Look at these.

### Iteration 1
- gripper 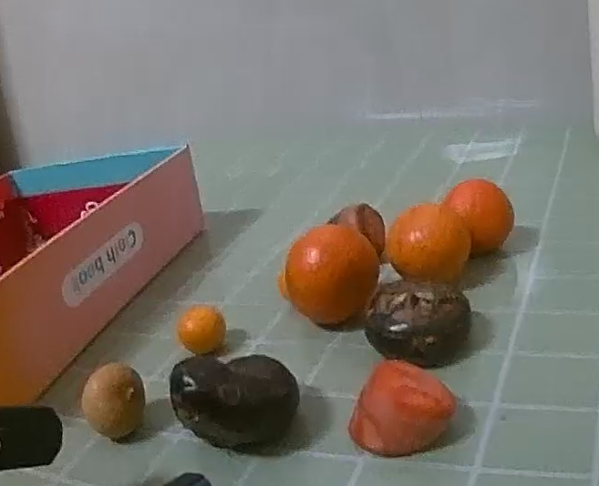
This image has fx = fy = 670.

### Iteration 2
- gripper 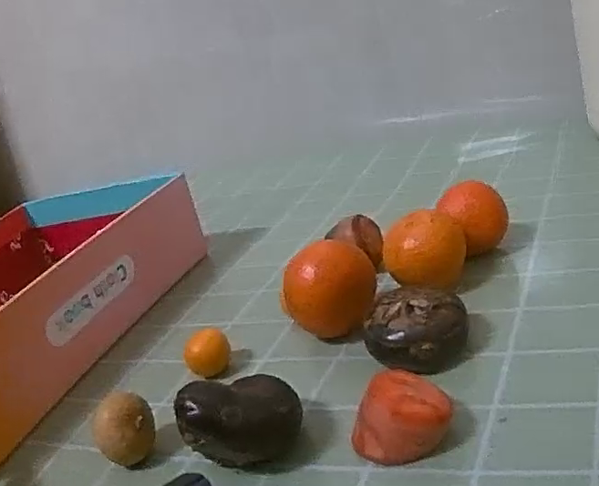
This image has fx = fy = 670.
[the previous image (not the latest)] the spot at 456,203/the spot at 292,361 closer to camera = the spot at 292,361
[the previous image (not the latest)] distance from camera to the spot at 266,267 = 377 millimeters
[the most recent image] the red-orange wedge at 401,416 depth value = 206 millimeters
